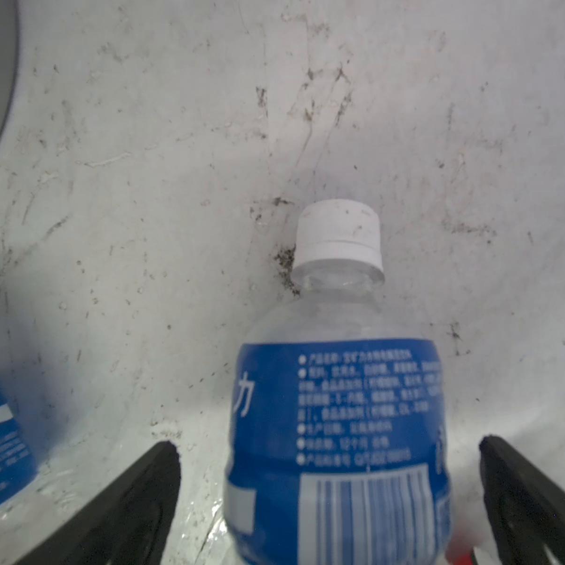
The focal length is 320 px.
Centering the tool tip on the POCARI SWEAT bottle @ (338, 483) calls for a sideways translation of 0.3 cm to the right.
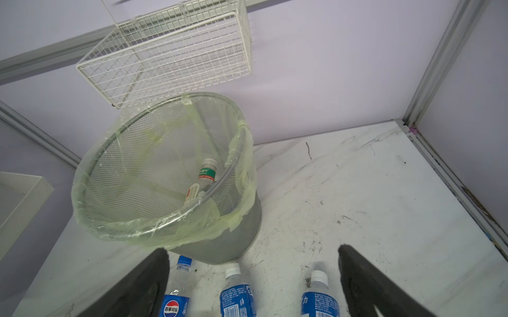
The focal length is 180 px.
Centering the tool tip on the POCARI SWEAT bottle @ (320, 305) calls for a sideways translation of 11.5 cm to the right.
